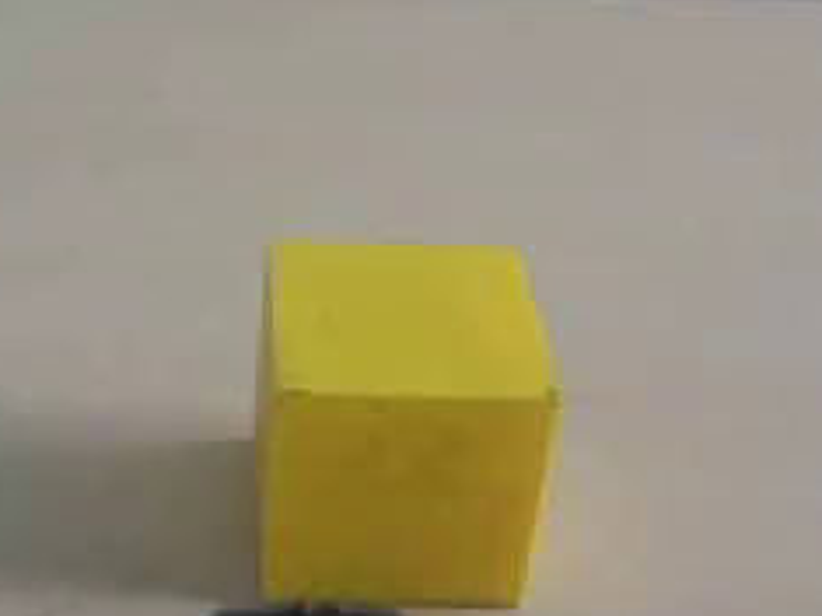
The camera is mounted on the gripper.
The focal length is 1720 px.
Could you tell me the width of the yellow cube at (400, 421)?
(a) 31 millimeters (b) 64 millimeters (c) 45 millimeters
b
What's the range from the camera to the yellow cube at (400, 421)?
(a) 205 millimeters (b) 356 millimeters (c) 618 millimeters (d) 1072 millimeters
b
